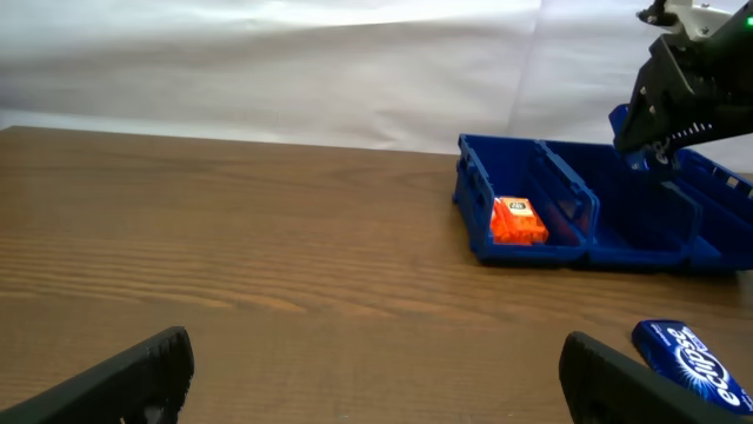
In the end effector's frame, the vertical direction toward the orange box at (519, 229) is down.
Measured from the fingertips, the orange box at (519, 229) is 32 centimeters away.
